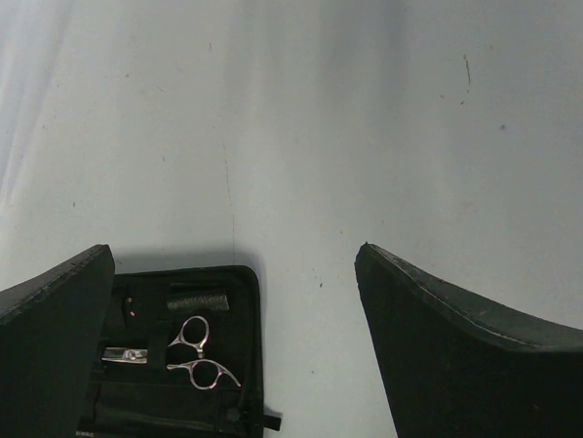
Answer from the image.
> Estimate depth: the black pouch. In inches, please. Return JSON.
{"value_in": 13}
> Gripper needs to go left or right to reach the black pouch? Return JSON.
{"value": "left"}
